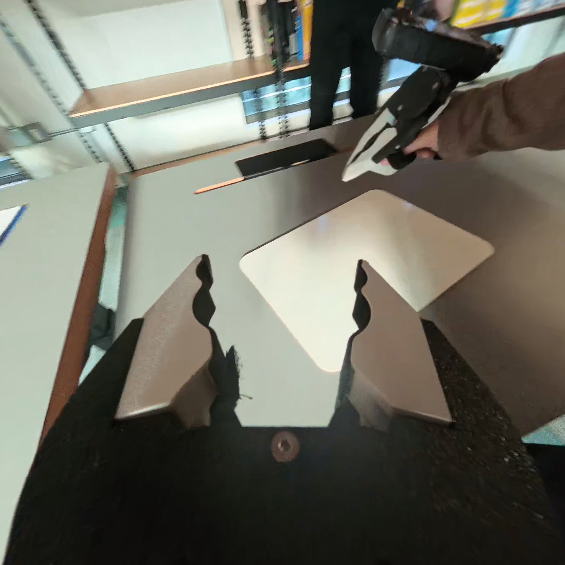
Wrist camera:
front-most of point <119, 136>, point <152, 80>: point <152, 80>
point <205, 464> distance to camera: 0.05 metres
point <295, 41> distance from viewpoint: 1.45 metres
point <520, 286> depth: 0.31 metres
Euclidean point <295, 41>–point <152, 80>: 1.00 metres
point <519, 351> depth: 0.26 metres
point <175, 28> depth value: 1.59 metres
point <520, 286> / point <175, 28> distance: 2.37 metres
